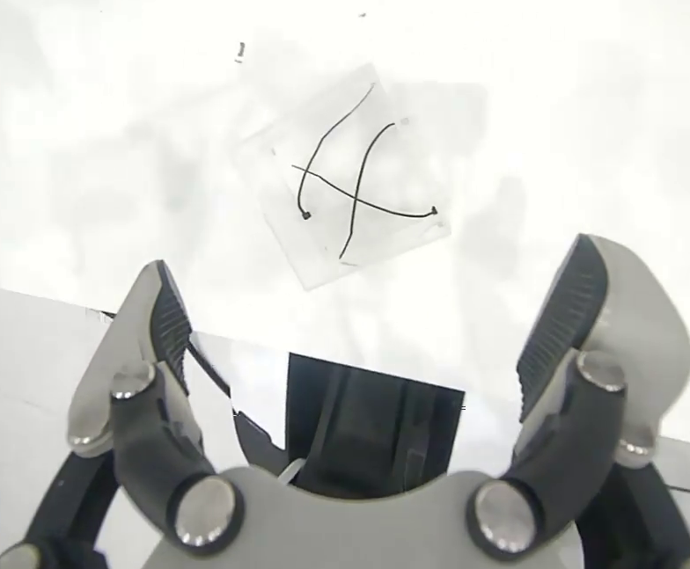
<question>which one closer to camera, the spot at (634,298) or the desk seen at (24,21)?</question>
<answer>The spot at (634,298).</answer>
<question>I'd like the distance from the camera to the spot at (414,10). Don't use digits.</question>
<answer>Nineteen centimetres.</answer>
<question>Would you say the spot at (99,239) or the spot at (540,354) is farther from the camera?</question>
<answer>The spot at (99,239).</answer>
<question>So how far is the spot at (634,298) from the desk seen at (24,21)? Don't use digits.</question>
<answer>Thirty-eight centimetres.</answer>
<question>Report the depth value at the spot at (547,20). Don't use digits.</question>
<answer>Seventeen centimetres.</answer>
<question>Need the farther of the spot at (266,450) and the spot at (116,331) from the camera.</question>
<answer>The spot at (266,450).</answer>
